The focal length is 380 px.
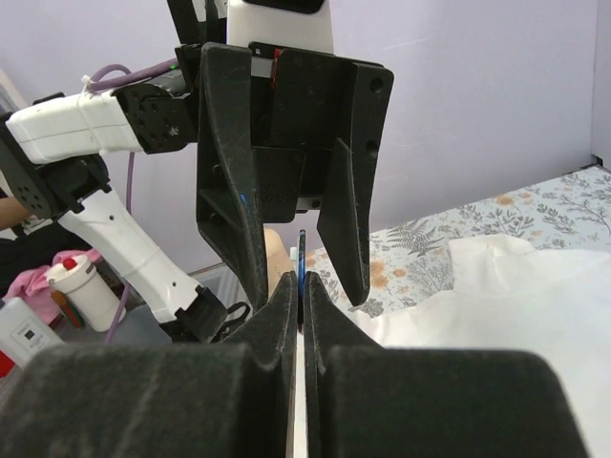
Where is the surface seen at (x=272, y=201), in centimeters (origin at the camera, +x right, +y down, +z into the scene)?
(-1.9, -1.8, 22.0)

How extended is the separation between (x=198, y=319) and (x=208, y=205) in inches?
14.59

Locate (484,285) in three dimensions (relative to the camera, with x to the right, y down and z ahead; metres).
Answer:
(0.274, 0.081, 0.573)

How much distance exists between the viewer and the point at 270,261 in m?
0.67

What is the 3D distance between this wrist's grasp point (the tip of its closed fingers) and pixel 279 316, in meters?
0.05

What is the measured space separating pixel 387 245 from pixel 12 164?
1.945ft

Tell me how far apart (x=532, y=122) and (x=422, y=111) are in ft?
0.74

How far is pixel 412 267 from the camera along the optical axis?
66.1cm

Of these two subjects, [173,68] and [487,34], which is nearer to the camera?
[173,68]

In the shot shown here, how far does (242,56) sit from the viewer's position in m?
0.17

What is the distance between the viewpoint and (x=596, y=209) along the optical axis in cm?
62.8

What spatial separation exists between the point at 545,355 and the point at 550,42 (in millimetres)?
558

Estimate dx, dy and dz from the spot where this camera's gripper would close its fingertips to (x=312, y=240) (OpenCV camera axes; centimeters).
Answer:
(1.7, -0.2, 70.1)

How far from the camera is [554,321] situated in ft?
1.59

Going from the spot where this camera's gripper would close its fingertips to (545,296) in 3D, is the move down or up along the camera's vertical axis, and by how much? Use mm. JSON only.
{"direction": "down", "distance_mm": 69}

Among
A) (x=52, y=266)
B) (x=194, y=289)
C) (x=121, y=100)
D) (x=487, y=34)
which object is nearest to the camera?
(x=121, y=100)

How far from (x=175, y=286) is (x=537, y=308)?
49.8 cm

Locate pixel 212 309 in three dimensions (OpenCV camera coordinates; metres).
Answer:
(-0.138, 0.113, 0.554)

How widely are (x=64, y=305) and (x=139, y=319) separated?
0.15 meters

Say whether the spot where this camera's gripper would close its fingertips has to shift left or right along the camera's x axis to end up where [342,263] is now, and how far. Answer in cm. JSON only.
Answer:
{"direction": "right", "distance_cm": 2.0}

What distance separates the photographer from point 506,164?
0.79m

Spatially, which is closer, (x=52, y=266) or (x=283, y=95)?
(x=283, y=95)

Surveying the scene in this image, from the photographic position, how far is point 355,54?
67.1 centimetres

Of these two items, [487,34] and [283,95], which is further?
[487,34]

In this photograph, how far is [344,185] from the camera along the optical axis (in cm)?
19.1

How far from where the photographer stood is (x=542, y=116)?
2.412 feet

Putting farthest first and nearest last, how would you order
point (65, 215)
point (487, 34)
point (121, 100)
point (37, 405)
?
point (487, 34) → point (65, 215) → point (121, 100) → point (37, 405)
